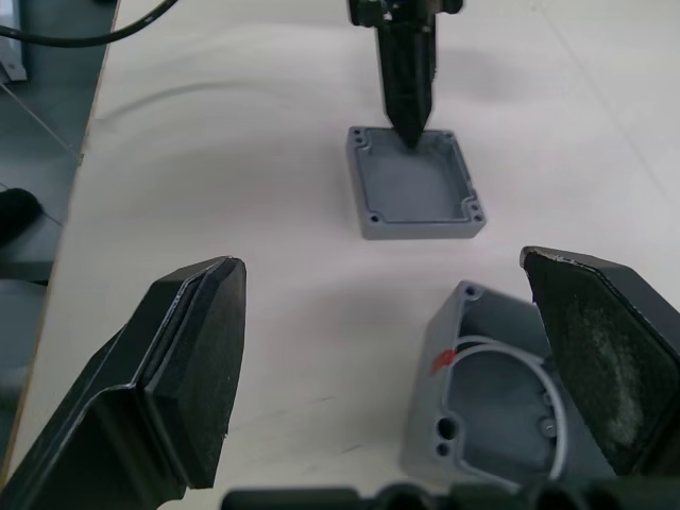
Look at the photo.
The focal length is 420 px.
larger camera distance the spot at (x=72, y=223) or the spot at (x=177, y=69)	the spot at (x=177, y=69)
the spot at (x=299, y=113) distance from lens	26.5 centimeters
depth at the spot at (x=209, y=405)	7.0 centimeters
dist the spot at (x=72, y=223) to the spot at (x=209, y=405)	17.6 centimeters
